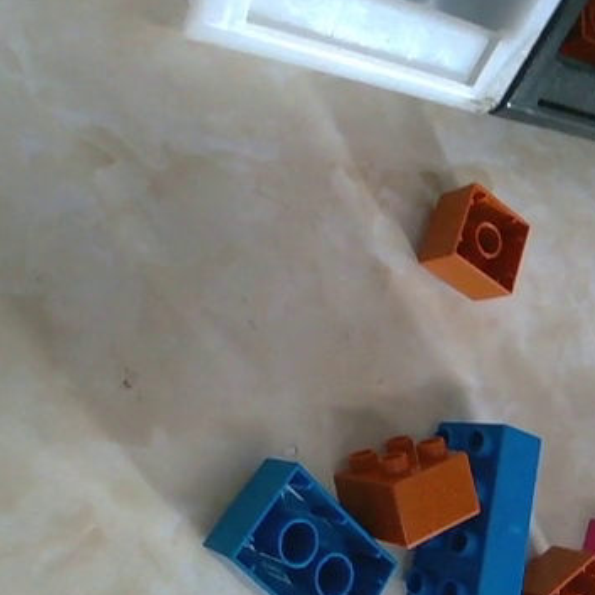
Q: Cutting the print down the middle and keeping only the right piece, would you still have most of the orange-brown lego at pixel [412, 493]?
A: yes
Q: If the orange-brown lego at pixel [412, 493] had been mistakenly moved to exactly where the blue lego at pixel [284, 535] is, which way would it need to go back in the image, right or left?
A: right
